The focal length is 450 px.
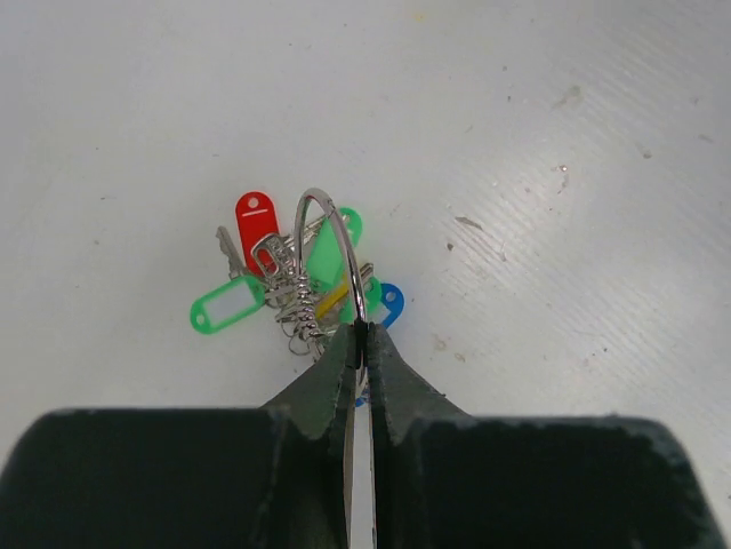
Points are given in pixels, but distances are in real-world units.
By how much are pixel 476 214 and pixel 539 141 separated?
0.051 meters

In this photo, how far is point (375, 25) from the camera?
0.251m

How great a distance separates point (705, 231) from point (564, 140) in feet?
0.280

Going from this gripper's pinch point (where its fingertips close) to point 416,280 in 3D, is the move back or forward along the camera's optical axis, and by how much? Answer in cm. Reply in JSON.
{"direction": "forward", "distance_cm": 9.7}

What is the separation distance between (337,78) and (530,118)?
0.358ft

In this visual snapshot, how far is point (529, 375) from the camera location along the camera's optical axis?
238 mm

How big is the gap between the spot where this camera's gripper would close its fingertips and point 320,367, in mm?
47

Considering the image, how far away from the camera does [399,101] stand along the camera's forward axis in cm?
24.9

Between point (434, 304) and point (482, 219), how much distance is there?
0.174ft

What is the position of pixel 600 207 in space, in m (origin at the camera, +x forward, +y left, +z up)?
(0.235, -0.124, 0.038)

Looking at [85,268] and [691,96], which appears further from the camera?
[85,268]

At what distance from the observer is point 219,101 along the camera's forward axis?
0.262m

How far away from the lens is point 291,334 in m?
0.255

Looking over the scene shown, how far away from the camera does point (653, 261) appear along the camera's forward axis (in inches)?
9.09

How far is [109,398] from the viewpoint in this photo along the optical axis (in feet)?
0.881

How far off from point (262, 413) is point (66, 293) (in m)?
0.296

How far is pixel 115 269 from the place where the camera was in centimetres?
26.9

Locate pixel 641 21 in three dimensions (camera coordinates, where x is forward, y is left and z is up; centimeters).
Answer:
(23.3, -14.5, 13.6)

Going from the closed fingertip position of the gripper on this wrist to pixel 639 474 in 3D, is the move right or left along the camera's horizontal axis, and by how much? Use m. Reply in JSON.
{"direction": "right", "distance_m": 0.019}

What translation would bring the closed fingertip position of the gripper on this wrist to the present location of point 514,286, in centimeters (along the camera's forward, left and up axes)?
(9.0, -8.0, 1.4)

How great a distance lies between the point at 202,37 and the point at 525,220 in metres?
0.216

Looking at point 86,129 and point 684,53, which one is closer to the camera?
point 684,53

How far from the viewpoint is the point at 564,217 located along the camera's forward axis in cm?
23.7

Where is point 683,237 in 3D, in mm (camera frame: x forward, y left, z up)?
(229, -164, 22)

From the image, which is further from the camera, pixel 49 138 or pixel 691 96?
pixel 49 138
